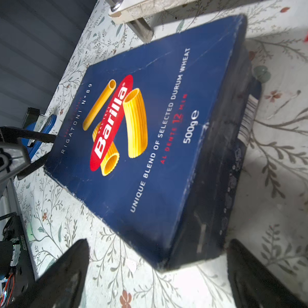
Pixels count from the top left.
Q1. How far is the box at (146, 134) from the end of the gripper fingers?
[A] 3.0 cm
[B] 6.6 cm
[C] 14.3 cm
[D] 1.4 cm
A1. [B]

